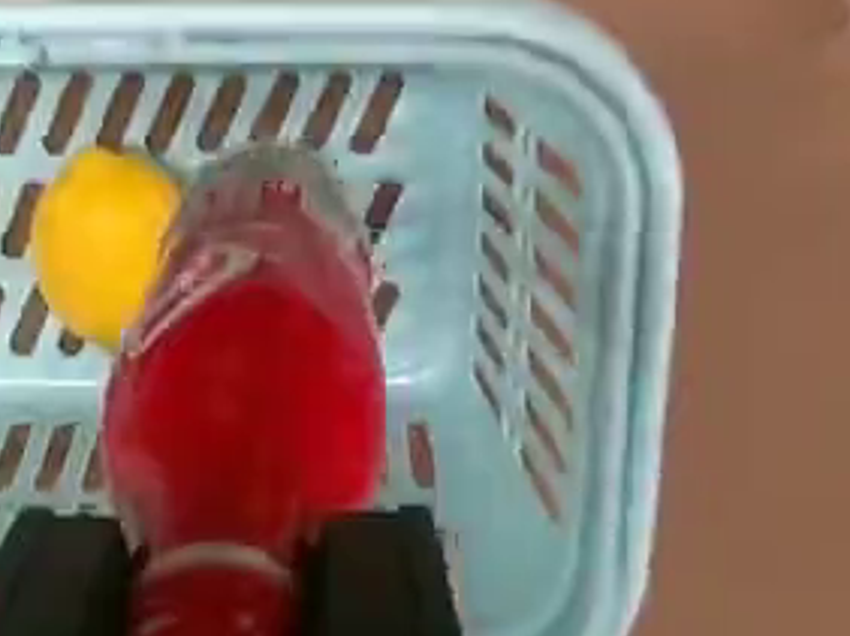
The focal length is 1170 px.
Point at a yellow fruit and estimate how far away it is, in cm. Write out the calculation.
Location: (100, 239)
Opposite edges: (67, 329), (126, 152)
Size in pixels = sqrt((126 - 67)^2 + (329 - 152)^2) = 187 px
Real size: about 7.6 cm
Distance from the camera = focal length * real size / size in pixels = 1170 * 7.6 / 187 = 47.6 cm
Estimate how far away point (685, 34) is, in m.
0.484
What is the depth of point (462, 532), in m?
0.436
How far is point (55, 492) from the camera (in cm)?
46.3
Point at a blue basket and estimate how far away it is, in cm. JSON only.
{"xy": [79, 19], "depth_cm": 30.6}
